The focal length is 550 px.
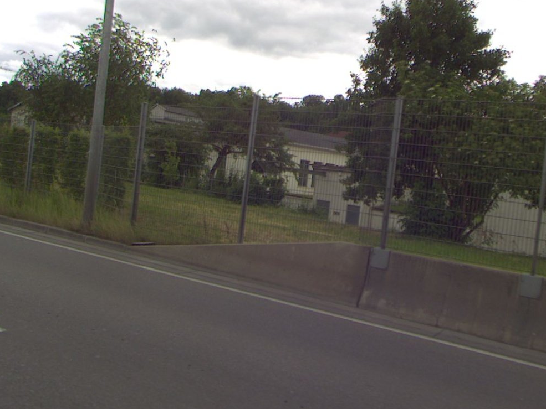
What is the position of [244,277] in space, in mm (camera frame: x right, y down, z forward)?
(-423, 1084, 8503)

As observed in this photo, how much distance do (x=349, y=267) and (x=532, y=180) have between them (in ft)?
26.2

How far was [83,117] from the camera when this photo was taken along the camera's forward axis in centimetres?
4585

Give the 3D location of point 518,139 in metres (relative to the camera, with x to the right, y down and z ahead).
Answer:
(6.23, -1.59, 13.48)

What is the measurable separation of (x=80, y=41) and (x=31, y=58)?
3.76 meters

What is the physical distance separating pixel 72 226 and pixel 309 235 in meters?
4.98

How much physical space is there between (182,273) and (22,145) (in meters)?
9.90

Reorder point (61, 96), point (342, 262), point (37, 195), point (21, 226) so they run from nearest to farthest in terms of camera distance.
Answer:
point (342, 262), point (21, 226), point (37, 195), point (61, 96)

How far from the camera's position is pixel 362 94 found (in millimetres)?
17472

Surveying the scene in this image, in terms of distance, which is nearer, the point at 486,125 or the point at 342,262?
the point at 342,262

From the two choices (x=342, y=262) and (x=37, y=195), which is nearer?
(x=342, y=262)

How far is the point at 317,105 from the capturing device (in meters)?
8.45

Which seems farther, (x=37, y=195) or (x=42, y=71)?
(x=42, y=71)

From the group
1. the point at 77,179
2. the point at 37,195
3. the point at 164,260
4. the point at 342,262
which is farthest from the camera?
the point at 77,179

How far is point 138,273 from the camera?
825 cm

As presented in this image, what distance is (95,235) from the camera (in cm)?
1053

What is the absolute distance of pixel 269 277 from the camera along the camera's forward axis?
829 cm

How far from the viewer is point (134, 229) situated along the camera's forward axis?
33.8 ft

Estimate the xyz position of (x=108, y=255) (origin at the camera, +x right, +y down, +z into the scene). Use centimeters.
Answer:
(-273, 83, 941)

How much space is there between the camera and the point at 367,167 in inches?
674

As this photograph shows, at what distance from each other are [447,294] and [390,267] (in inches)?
33.2

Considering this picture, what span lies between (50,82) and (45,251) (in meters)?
37.0

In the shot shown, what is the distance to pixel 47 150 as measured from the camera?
15569mm
